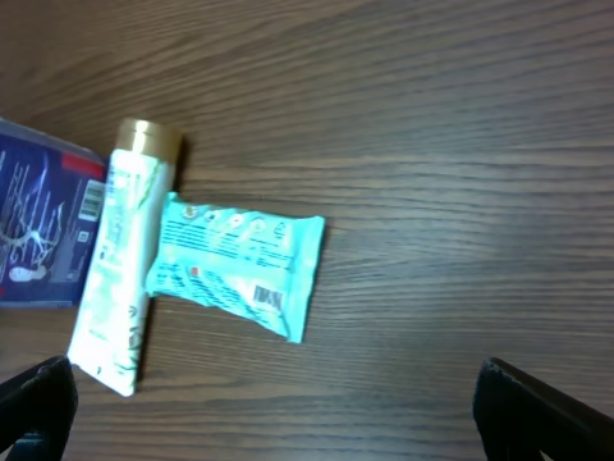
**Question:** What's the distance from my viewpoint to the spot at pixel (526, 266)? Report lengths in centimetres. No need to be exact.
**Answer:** 27

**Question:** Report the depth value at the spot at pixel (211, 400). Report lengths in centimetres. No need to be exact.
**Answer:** 31

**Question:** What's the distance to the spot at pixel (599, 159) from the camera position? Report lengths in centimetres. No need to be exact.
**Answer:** 27

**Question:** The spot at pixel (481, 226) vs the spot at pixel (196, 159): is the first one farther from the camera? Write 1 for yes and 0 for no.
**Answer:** 0

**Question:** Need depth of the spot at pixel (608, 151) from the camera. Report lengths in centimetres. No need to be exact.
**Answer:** 26

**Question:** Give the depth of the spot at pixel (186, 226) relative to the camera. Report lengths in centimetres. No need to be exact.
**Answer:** 31

